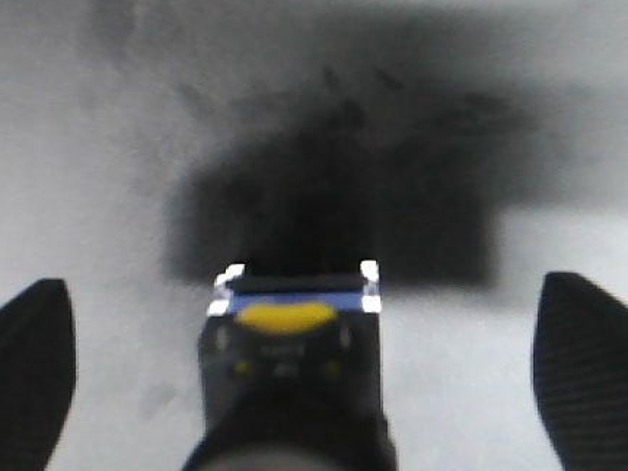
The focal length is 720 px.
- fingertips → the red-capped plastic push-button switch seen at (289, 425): 1.8 centimeters.
